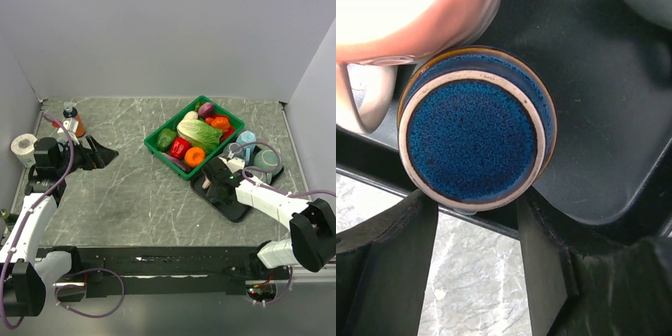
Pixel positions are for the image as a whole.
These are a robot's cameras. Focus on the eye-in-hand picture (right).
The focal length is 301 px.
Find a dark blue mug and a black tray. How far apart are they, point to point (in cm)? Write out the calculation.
Dark blue mug: at (475, 126), depth ~ 10.0 cm
Black tray: at (619, 161), depth ~ 18.4 cm
Offset in the image plane ~ 8.7 cm
Depth offset = 18.4 - 10.0 = 8.4 cm
Distance = sqrt(offset in the image plane**2 + depth offset**2) = sqrt(8.7**2 + 8.4**2) = 12.1 cm
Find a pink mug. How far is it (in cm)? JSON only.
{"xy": [383, 1], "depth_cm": 7.9}
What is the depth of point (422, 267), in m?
0.112
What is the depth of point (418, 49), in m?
0.093
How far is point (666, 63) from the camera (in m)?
0.165
